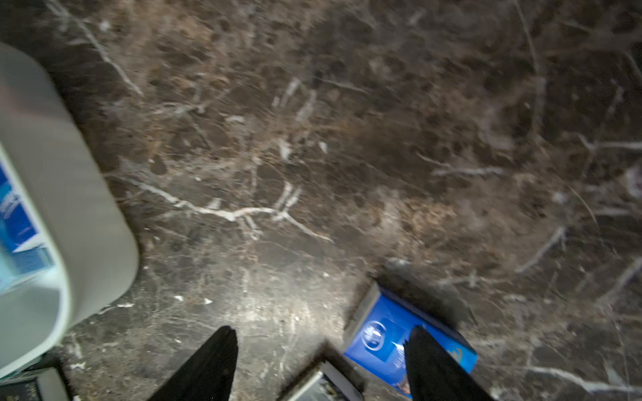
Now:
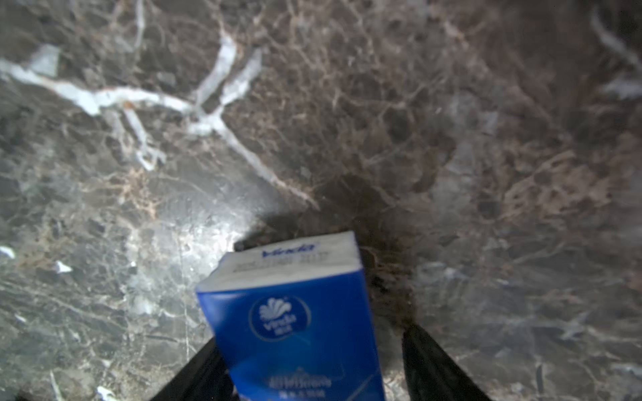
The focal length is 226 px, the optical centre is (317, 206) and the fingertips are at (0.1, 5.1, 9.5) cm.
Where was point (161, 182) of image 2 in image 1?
[260, 244]
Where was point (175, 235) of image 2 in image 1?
[267, 270]
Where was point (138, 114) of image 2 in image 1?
[251, 217]
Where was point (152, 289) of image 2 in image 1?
[254, 304]
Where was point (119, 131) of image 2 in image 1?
[243, 225]
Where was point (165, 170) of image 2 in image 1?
[263, 239]
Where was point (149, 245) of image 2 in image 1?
[254, 278]
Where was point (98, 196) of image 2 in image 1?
[230, 258]
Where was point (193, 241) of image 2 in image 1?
[276, 271]
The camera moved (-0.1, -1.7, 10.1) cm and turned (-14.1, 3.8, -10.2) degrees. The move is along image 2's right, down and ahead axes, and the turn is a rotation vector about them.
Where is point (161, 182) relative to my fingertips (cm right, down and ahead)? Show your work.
Same point in image 1: (260, 244)
Lens distortion: small
Without the rotation = (260, 244) rotated by (14.1, -3.8, 10.2) degrees = (243, 176)
Disparity in x = 243 - 161 = 82 px
Pixels from centre = 243 - 317 = -74 px
Depth = (focal length · move right - pixels from centre · move ahead) / disparity = (226 · (-0.1) - (-74) · 10.1) / 82 = (-22.6 - (-747.4)) / 82 = 724.8 / 82 = 8.8 cm
Right of the camera = (x - centre x) · depth / focal length = (161 - 317) · 8.8 / 226 = -6.1 cm
Down from the camera = (y - centre y) · depth / focal length = (182 - 206) · 8.8 / 226 = -0.9 cm
From the fingertips = (right, down, depth) - fingertips = (-6.1, -0.9, 8.8) - (0.1, 5.1, 9.5) = (-6.2, -6.0, -0.7) cm
Would the fingertips close on that exact spot? no
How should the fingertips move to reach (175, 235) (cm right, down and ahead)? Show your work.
Same point in image 1: (267, 270)
Lens distortion: small
Without the rotation = (267, 270) rotated by (14.1, -3.8, 10.2) degrees = (247, 203)
Disparity in x = 247 - 175 = 72 px
Pixels from centre = 247 - 317 = -70 px
Depth = (focal length · move right - pixels from centre · move ahead) / disparity = (226 · (-0.1) - (-70) · 10.1) / 72 = (-22.6 - (-707)) / 72 = 684.4 / 72 = 9.5 cm
Right of the camera = (x - centre x) · depth / focal length = (175 - 317) · 9.5 / 226 = -6.0 cm
Down from the camera = (y - centre y) · depth / focal length = (235 - 206) · 9.5 / 226 = 1.2 cm
From the fingertips = (right, down, depth) - fingertips = (-6.0, 1.2, 9.5) - (0.1, 5.1, 9.5) = (-6.1, -3.9, 0.0) cm
Would the fingertips close on that exact spot? no
